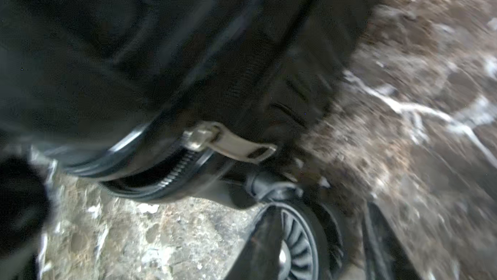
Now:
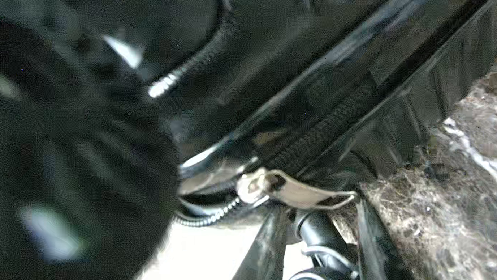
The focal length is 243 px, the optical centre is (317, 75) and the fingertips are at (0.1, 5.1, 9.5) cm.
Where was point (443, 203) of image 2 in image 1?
[354, 130]
